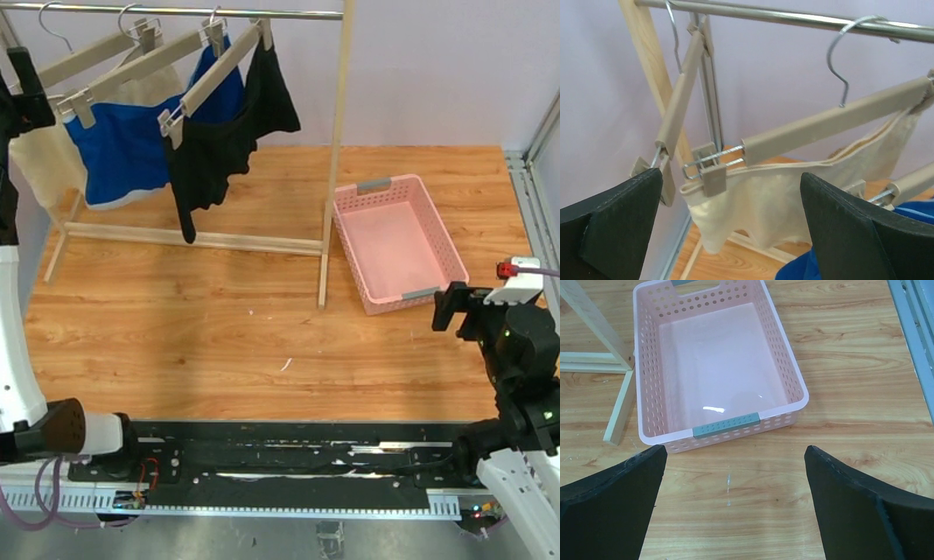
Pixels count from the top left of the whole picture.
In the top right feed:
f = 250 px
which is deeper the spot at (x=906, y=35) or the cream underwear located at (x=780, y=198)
The cream underwear located at (x=780, y=198).
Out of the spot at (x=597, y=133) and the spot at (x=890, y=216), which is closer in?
The spot at (x=890, y=216).
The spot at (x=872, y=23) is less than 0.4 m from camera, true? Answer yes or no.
Yes.
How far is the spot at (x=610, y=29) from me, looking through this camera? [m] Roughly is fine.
0.30 m.
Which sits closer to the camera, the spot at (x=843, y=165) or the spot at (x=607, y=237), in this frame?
The spot at (x=607, y=237).
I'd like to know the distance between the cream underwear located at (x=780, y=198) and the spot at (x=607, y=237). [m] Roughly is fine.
0.24 m.
